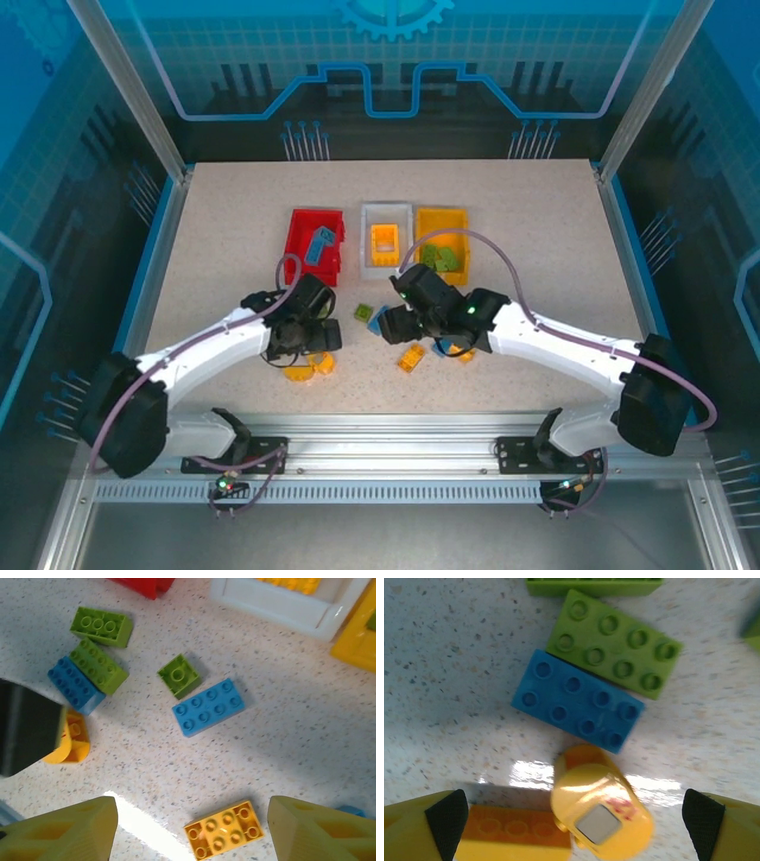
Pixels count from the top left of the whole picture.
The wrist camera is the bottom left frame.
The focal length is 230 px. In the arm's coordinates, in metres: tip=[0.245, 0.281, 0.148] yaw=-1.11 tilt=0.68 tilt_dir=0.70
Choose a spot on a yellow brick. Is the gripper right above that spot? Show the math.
Yellow brick: pixel (224, 828)
Spot straight below the gripper: (217, 784)
Offset right in the picture ≈ 0.007 m
Offset up in the picture ≈ -0.036 m
Picture right, in the arm's axes = (cos(yaw), sin(yaw)) = (cos(-1.11), sin(-1.11)) = (0.445, -0.896)
Picture up, in the arm's axes = (-sin(yaw), cos(yaw)) = (0.896, 0.445)
Move = offset right × picture right + offset up × picture up = 0.007 × (0.445, -0.896) + (-0.036) × (0.896, 0.445) = (-0.029, -0.022) m
New position = tip + move = (0.245, 0.281) + (-0.029, -0.022) = (0.216, 0.259) m
Distance to move = √((-0.029)² + (-0.022)²) = 0.036 m
Lined up (within 0.02 m)? 0.036 ≥ 0.02, so no
